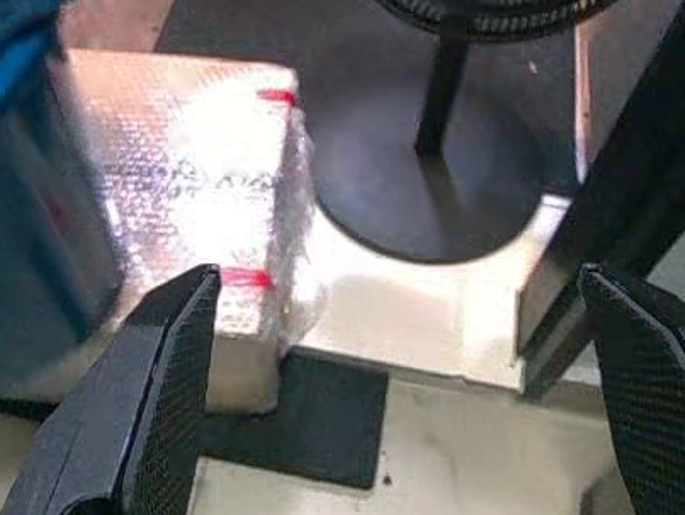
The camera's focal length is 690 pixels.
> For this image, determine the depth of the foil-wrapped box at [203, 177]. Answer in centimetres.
Around 62.0 cm.
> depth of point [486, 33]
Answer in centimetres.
Close to 60.3 cm.
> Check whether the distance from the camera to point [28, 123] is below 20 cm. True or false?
false
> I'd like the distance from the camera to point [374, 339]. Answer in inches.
That's 30.6 in.
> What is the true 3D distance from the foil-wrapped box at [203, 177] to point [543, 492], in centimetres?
Straight line: 47.1 cm.
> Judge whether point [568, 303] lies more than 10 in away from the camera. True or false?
true
